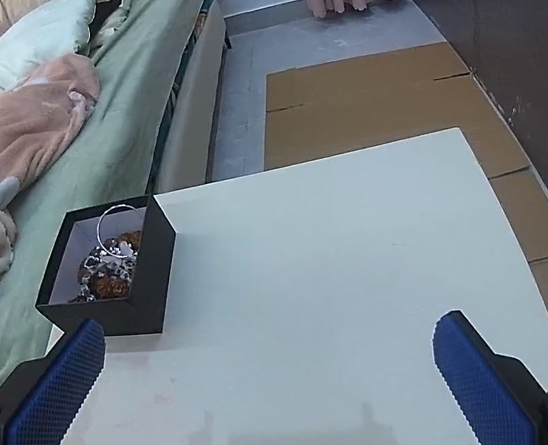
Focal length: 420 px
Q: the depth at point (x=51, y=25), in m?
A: 0.855 m from the camera.
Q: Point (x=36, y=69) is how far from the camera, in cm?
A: It's roughly 77.5 cm from the lens.
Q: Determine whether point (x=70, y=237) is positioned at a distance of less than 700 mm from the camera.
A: yes
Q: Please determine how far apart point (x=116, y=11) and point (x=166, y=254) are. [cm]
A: About 87.7 cm apart.
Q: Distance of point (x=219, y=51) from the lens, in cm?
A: It's about 141.6 cm away.
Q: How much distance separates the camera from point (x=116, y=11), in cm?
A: Close to 95.5 cm.
